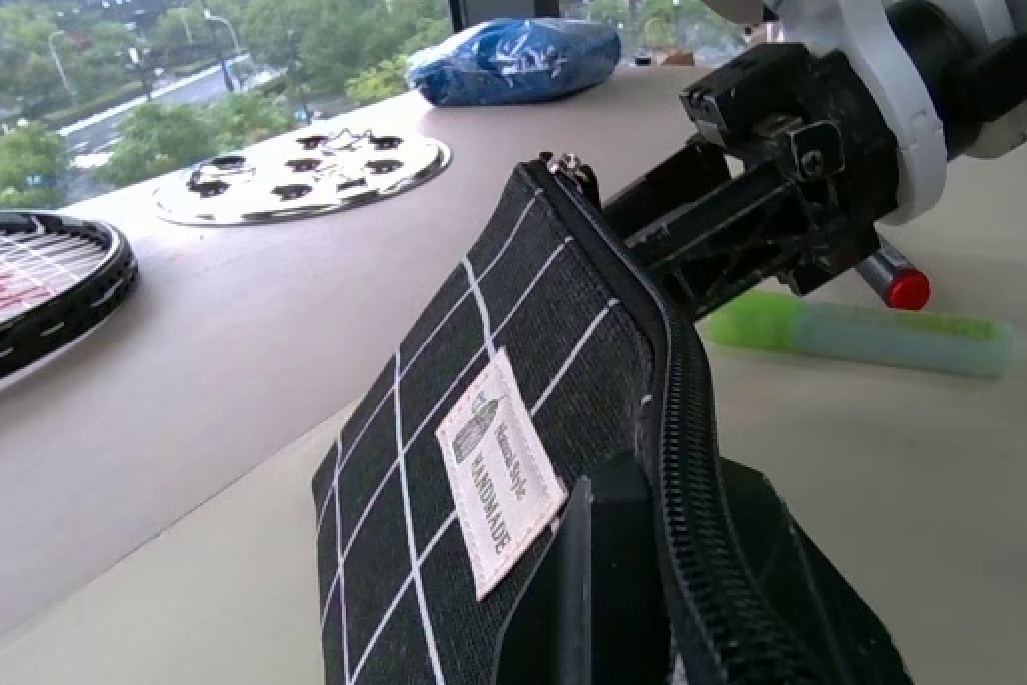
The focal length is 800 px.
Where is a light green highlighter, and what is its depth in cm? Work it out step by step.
Position in the image: (762, 320)
Edges: (857, 360), (863, 308)
Size in the image = √((863 - 857)² + (360 - 308)²) = 52 px
True size ≈ 1.9 cm
Depth = focal length · true size / size in the image = 800 · 1.9 / 52 = 29.2 cm
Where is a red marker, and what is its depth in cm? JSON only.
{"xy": [900, 282], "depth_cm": 32.6}
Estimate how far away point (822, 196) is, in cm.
20.6
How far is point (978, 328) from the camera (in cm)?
28.0
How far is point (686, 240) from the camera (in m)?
0.202
